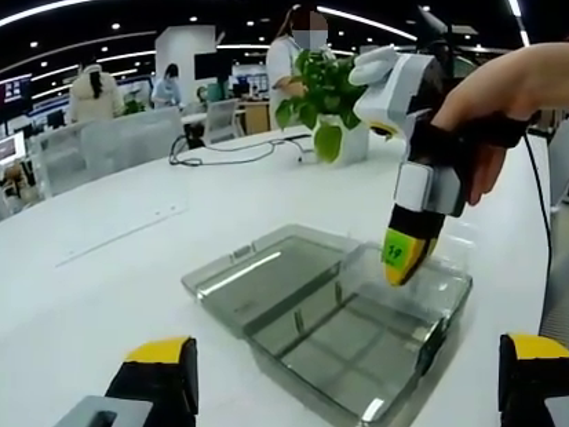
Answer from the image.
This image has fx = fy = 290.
Question: Length of the straight line joining the surface at (321, 324) and the box at (313, 339)?
Answer: 1.8 cm

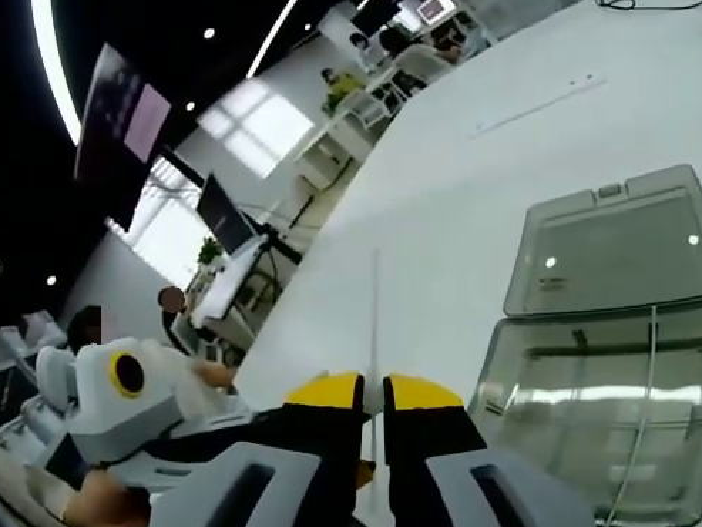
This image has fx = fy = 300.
Question: Length of the straight line joining the divider at (373, 305) and the surface at (234, 113)?
Answer: 548.9 cm

